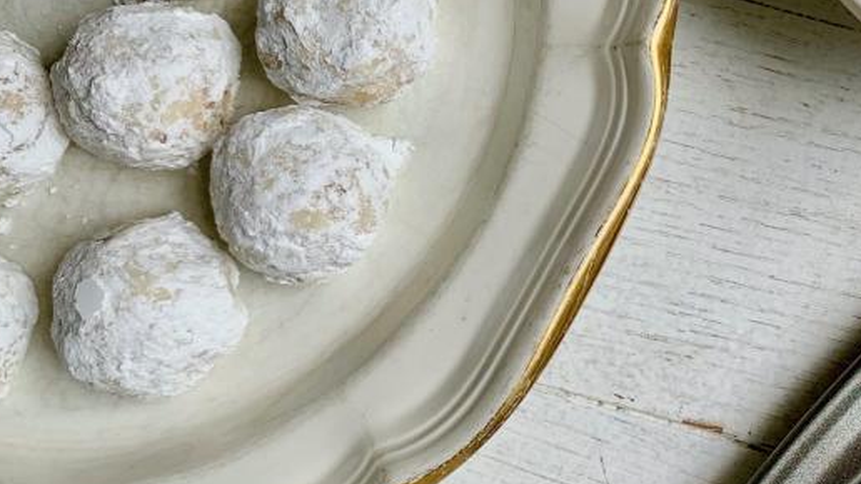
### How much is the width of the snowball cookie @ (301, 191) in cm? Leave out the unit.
3.1

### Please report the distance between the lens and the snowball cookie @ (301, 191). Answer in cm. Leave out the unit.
31.2

